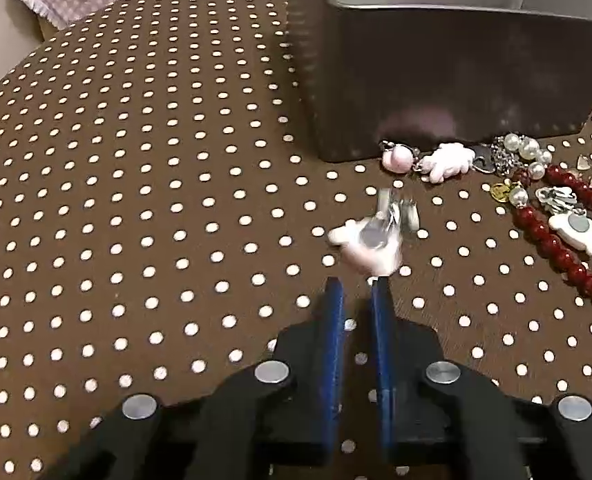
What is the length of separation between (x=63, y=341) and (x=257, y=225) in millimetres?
78

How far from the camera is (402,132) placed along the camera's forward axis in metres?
0.155

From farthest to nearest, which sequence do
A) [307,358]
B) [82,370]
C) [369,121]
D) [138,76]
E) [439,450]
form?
1. [138,76]
2. [369,121]
3. [82,370]
4. [307,358]
5. [439,450]

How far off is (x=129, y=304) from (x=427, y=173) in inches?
4.63

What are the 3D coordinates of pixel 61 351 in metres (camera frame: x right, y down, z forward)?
(-0.076, 0.038, 0.119)

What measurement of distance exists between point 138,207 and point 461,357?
122mm

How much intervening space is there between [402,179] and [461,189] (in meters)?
0.024

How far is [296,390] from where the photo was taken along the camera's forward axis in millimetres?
81

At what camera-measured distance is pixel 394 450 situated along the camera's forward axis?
6.9cm

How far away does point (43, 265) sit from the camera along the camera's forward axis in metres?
0.136

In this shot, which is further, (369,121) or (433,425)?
(369,121)

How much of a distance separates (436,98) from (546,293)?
8.2cm

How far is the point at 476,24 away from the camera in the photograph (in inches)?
4.58

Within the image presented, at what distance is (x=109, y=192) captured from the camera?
154 millimetres

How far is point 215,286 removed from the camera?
0.135m

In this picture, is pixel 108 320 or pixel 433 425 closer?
pixel 433 425

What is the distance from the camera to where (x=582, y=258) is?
0.139 m

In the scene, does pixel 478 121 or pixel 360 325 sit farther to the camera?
pixel 478 121

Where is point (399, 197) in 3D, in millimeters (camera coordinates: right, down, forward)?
(38, -16, 155)

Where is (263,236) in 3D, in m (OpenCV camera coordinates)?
(-0.011, -0.001, 0.145)

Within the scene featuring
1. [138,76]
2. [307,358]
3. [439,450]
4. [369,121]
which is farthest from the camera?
[138,76]

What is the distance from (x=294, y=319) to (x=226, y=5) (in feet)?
0.660

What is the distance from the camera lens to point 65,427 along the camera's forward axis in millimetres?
106
